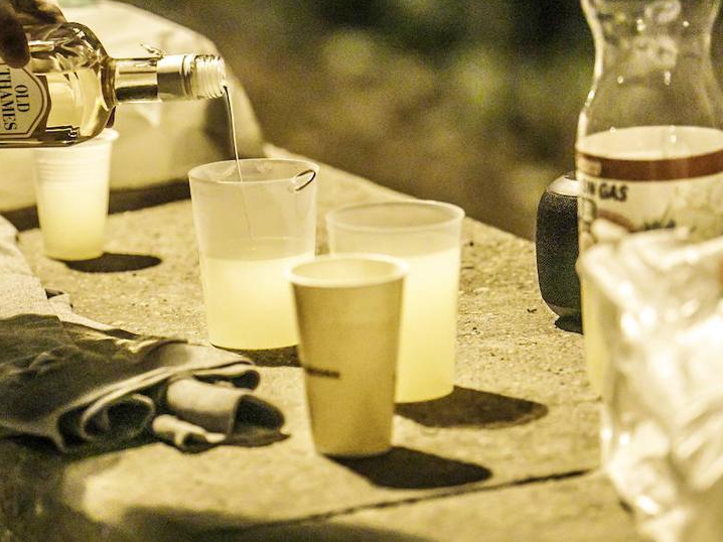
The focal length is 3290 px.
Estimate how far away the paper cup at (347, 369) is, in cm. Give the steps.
Opposite edges: (347, 254), (347, 458)
True span ≈ 12.9 cm
Span in pixels = 458 - 254 = 204 px
Depth = focal length × true span / span in pixels = 3290 × 12.9 / 204 = 208.0 cm
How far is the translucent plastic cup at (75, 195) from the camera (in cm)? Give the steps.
Opposite edges: (75, 145), (75, 261)
True span ≈ 9.2 cm
Span in pixels = 261 - 145 = 116 px
Depth = focal length × true span / span in pixels = 3290 × 9.2 / 116 = 260.9 cm
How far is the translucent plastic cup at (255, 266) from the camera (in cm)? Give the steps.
Opposite edges: (253, 159), (253, 351)
True span ≈ 13.3 cm
Span in pixels = 351 - 159 = 192 px
Depth = focal length × true span / span in pixels = 3290 × 13.3 / 192 = 227.9 cm
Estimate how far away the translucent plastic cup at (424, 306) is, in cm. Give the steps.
Opposite edges: (399, 200), (399, 404)
True span ≈ 13.5 cm
Span in pixels = 404 - 200 = 204 px
Depth = focal length × true span / span in pixels = 3290 × 13.5 / 204 = 217.7 cm
